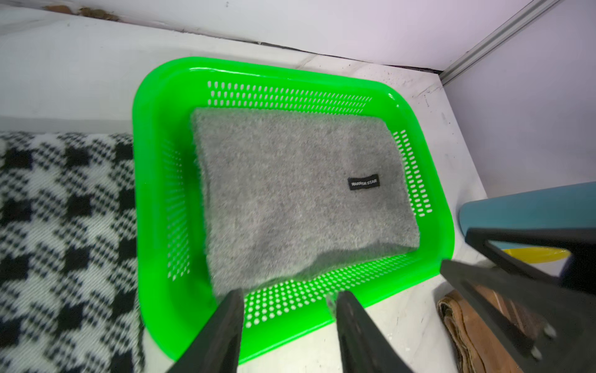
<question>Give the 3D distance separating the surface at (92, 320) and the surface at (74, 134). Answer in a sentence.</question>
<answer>That's roughly 16.2cm.</answer>
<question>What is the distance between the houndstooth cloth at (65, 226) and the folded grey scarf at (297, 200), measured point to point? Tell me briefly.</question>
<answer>Approximately 21.6cm.</answer>
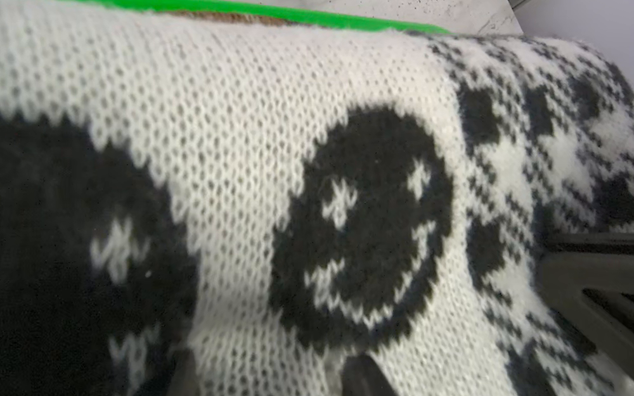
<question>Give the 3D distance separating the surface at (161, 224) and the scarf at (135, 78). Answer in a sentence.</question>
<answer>That's roughly 2.9cm.</answer>
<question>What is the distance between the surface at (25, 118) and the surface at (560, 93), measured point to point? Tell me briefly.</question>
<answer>Approximately 20.5cm.</answer>
